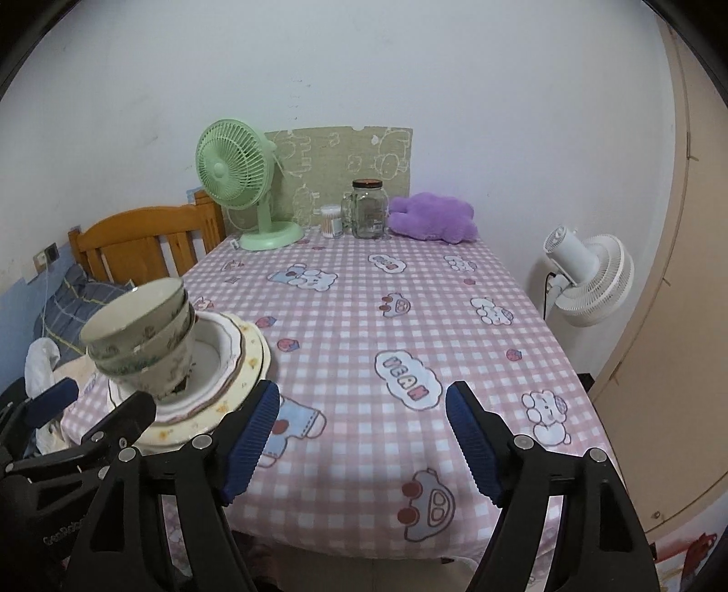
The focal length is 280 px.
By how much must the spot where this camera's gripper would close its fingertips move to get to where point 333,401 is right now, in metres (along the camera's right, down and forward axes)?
(-0.030, 0.057, 0.154)

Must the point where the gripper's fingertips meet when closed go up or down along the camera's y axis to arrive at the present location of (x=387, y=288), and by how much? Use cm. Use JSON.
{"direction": "up", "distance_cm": 7.7}

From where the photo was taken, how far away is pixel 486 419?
0.086 metres

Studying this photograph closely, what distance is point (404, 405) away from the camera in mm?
278

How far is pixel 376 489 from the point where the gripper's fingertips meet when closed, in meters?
0.135

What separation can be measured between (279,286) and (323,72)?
0.566m

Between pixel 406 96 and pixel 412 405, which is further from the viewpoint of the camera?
pixel 406 96

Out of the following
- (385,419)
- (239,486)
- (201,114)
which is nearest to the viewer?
(239,486)

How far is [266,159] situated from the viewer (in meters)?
0.475

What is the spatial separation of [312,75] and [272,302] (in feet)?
1.953

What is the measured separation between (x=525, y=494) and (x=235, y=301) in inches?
18.58

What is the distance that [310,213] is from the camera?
2.442ft

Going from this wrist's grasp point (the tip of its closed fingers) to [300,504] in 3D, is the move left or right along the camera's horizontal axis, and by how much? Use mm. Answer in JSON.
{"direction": "left", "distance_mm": 52}

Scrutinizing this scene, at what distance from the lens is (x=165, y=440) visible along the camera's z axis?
183 millimetres

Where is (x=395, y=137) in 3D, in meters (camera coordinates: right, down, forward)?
(0.087, -0.446, 0.613)

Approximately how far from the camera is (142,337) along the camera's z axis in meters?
0.173

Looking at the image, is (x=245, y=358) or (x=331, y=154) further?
(x=331, y=154)

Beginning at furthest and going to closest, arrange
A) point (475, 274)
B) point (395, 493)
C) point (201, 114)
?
point (201, 114)
point (475, 274)
point (395, 493)

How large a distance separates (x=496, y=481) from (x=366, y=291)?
41.0 cm

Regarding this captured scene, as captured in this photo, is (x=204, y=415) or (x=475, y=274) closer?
(x=204, y=415)

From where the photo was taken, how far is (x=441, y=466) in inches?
8.56

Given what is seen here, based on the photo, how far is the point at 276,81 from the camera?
20.73 inches

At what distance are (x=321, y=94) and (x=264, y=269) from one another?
0.478 metres

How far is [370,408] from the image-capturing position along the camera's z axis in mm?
276

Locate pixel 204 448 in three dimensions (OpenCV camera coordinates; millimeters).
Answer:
(-48, 42, 69)

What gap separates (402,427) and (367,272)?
0.326 meters

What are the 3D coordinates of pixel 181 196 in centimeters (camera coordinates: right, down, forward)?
(-57.9, -37.0, 71.0)
